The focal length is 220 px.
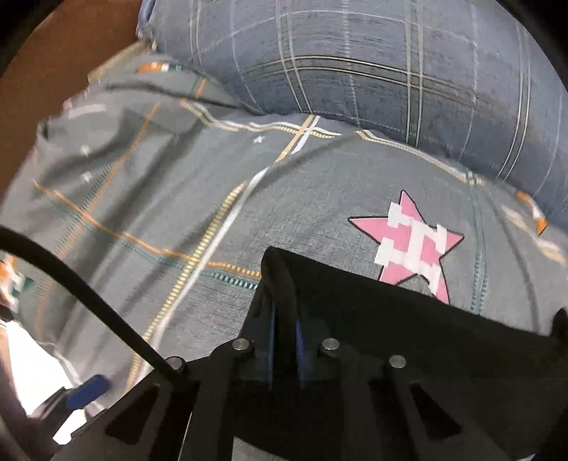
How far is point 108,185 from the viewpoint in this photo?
7.42 inches

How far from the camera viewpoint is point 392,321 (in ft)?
0.376

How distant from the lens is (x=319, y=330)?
0.086 metres

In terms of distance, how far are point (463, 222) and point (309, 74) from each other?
237mm

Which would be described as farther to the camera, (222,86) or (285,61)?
(222,86)

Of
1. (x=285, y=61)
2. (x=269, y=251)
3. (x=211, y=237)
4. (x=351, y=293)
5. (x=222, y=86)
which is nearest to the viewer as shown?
(x=351, y=293)

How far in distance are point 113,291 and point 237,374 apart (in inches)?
7.22

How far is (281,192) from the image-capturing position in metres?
0.184

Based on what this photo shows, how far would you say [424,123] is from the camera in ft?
0.625

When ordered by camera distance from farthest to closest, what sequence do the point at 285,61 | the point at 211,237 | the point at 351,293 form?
the point at 285,61 → the point at 211,237 → the point at 351,293

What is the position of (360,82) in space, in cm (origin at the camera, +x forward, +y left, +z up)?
(18.9, -9.3, 18.9)

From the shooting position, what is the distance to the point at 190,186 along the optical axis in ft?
0.692

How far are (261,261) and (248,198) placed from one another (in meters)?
0.067

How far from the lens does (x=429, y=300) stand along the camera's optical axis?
0.386ft

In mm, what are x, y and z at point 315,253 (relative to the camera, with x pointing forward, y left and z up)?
(151, -24, -6)

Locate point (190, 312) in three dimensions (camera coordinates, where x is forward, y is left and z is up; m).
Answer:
(0.146, 0.066, -0.050)

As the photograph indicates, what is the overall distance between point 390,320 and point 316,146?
7.07 inches

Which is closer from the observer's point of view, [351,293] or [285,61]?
[351,293]

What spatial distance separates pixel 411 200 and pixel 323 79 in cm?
18.0

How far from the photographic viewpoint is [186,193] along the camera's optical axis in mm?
206

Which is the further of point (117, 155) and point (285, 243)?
point (117, 155)

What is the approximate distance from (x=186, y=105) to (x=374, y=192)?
262mm

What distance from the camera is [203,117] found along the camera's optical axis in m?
0.253
